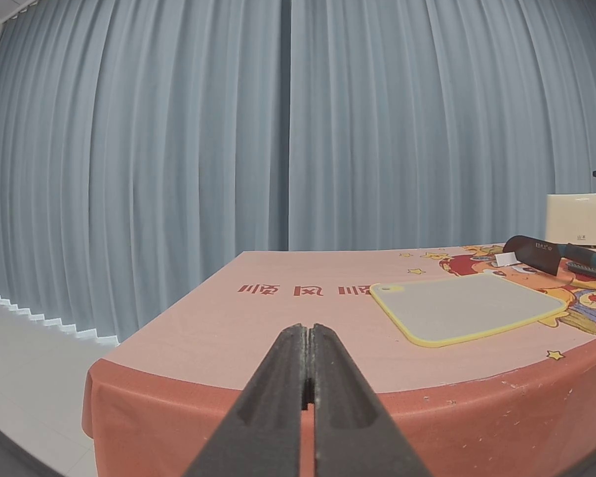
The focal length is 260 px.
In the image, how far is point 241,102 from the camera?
44.66 inches

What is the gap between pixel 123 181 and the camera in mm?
1256

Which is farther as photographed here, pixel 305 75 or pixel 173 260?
pixel 173 260

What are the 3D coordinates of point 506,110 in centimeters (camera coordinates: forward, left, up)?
(103.6, -115.2, 65.8)

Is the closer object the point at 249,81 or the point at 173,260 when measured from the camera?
the point at 249,81

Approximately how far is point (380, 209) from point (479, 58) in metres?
1.043

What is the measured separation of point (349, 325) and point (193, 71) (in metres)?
1.435

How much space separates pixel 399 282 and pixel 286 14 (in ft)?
4.730

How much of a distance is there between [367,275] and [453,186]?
3.092 feet

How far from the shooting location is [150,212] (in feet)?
4.200

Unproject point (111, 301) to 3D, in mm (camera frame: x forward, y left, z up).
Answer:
(1371, 1139, -424)

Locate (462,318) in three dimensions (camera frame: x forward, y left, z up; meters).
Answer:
(0.284, -0.204, -0.106)

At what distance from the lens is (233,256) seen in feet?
4.070

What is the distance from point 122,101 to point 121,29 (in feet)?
1.818

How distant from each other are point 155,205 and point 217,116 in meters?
0.578

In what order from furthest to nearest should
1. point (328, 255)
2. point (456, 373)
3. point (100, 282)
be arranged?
point (100, 282), point (328, 255), point (456, 373)

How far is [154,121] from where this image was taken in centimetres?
120.2

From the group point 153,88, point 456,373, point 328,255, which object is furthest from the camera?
point 153,88

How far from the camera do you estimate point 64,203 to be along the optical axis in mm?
1290

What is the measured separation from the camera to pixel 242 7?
1.040m

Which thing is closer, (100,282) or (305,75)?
(305,75)

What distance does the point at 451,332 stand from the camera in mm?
259

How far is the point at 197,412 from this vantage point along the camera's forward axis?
17.1 centimetres
